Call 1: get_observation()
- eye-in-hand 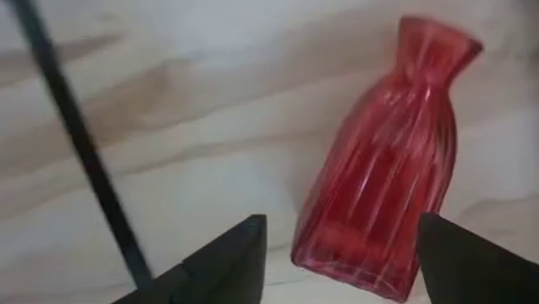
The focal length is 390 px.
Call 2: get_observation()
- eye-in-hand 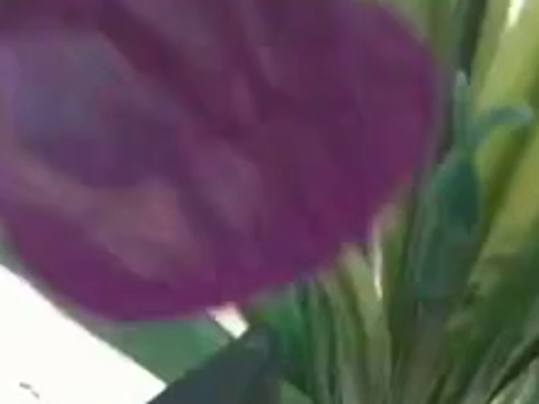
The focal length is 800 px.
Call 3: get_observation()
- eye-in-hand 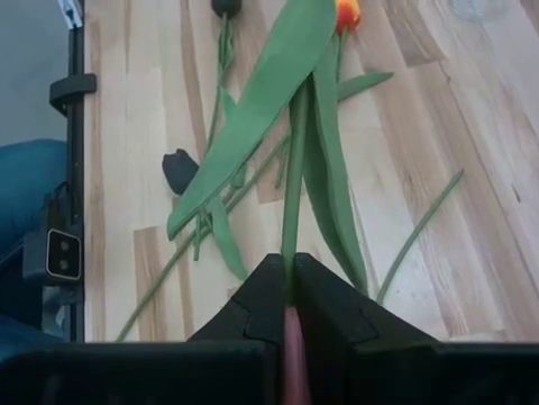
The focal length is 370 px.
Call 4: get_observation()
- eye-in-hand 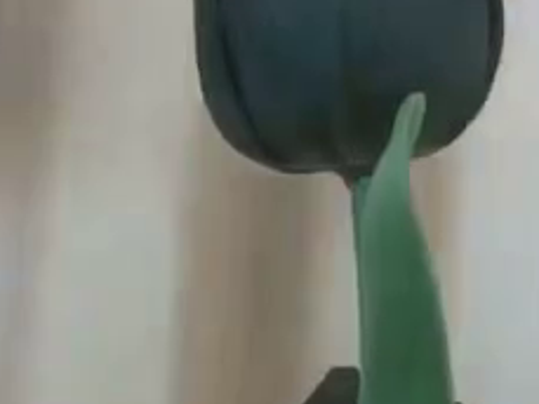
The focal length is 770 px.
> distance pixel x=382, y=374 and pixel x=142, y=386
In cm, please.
~8 centimeters.
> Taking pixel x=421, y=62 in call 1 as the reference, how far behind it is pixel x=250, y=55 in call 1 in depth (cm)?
~4 centimeters.
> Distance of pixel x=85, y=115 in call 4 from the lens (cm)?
~16 centimeters.
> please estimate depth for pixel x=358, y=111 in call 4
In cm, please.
~9 centimeters.
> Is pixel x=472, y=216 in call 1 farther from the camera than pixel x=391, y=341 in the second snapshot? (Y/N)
Y.
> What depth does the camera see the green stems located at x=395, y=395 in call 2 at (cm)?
~10 centimeters.
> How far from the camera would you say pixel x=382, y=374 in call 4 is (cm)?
~8 centimeters.
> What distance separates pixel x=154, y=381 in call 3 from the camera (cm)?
~4 centimeters.
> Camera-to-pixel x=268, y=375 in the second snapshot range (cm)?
~9 centimeters.
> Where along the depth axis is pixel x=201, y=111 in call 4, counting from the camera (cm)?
~16 centimeters.
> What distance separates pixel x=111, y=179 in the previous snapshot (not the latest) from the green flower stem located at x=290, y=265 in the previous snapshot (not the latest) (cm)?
~34 centimeters.
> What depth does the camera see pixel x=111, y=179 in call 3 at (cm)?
~38 centimeters.
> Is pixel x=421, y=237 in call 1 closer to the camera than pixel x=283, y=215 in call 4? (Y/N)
Y.
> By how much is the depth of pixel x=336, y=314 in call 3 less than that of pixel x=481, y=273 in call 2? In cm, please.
3 centimeters.
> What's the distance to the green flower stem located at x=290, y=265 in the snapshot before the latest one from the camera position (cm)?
~10 centimeters.
